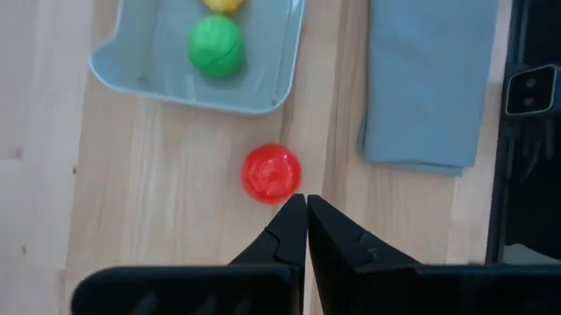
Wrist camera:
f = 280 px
> i need the depth for the surface at <379, 19>
Report lengths in cm.
27.6
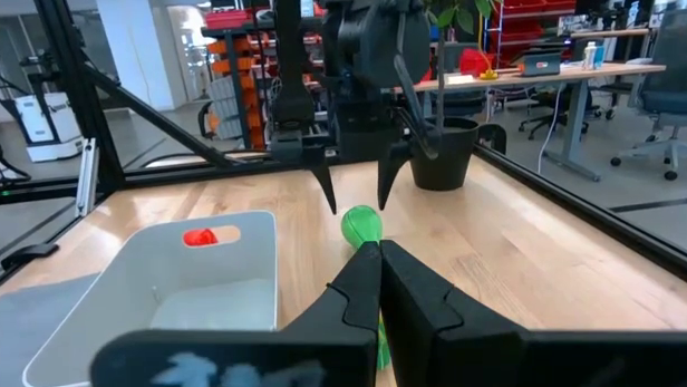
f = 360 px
> i need the depth for the surface at <673, 124>
Report lengths in cm.
251.4
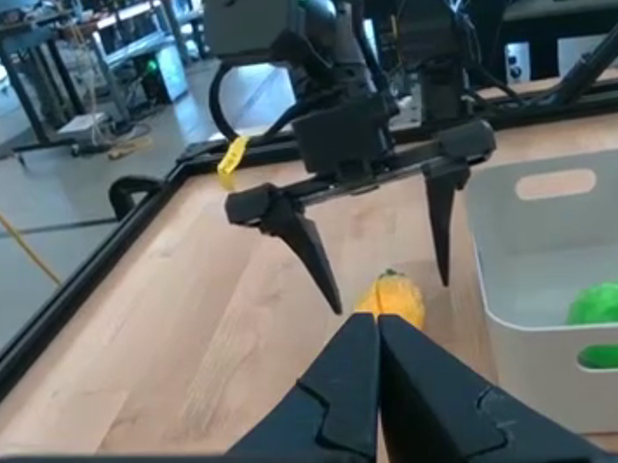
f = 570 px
> i need the depth for the surface at <319, 32>
Report lengths in cm.
33.6
